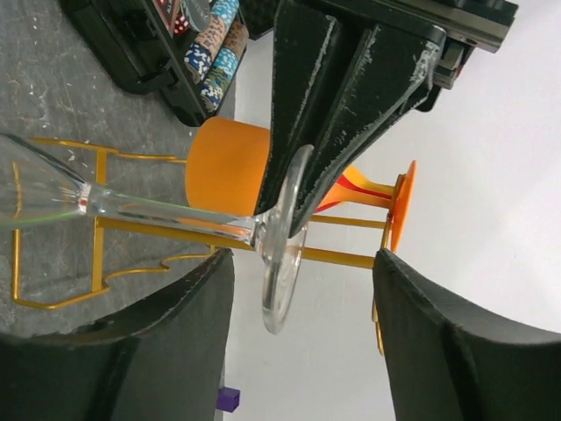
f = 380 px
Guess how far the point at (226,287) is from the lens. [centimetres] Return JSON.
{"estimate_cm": 13}
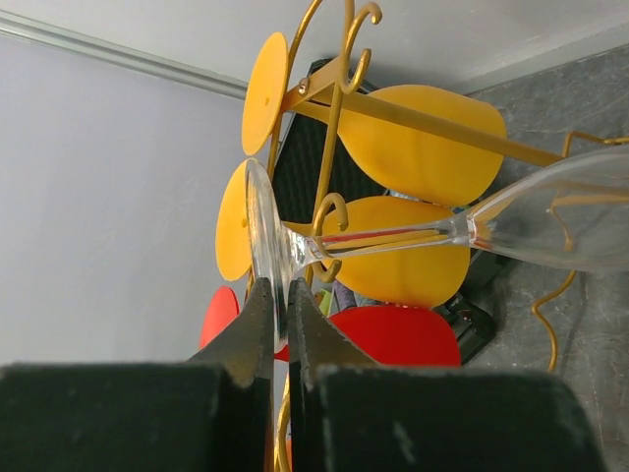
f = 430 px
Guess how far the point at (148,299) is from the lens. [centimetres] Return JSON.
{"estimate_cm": 83}
